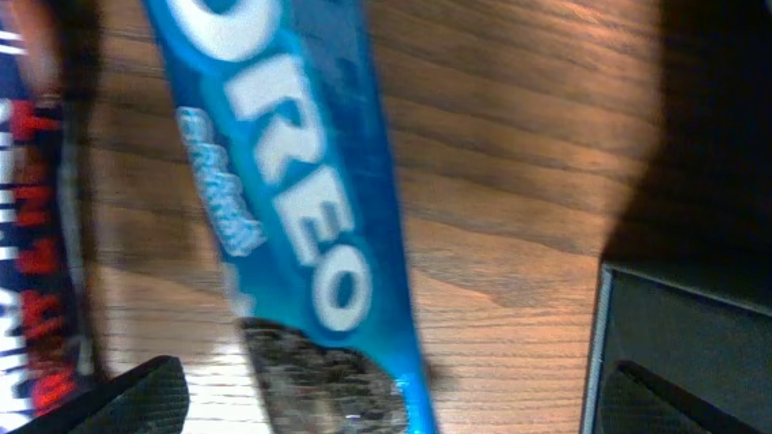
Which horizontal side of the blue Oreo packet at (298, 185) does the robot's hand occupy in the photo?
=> right
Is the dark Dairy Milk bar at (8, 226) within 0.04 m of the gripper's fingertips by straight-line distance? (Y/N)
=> N
